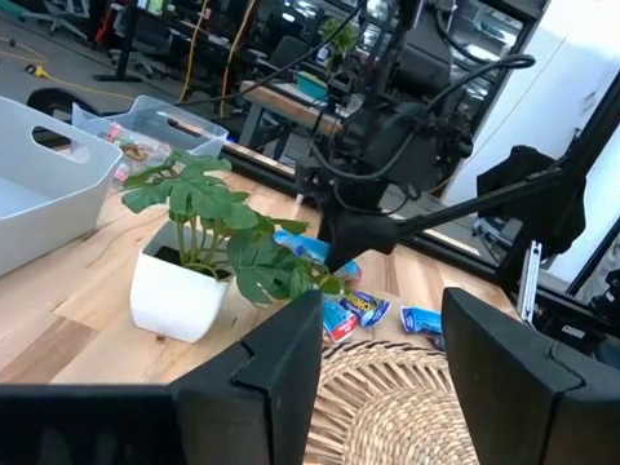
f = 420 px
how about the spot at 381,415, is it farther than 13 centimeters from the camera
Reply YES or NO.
YES
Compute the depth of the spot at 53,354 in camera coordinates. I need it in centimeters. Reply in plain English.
The range from the camera to the spot at 53,354 is 27.6 centimeters.
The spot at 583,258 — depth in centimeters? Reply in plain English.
In this image, the depth of the spot at 583,258 is roughly 352.3 centimeters.
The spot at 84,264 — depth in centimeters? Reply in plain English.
The spot at 84,264 lies at roughly 37.1 centimeters from the camera.
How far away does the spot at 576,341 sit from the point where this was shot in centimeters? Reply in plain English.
The depth of the spot at 576,341 is 79.2 centimeters.
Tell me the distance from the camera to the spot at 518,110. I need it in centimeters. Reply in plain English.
Relative to the camera, the spot at 518,110 sits at a depth of 407.7 centimeters.
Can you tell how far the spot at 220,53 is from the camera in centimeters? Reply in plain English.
In this image, the depth of the spot at 220,53 is roughly 358.6 centimeters.
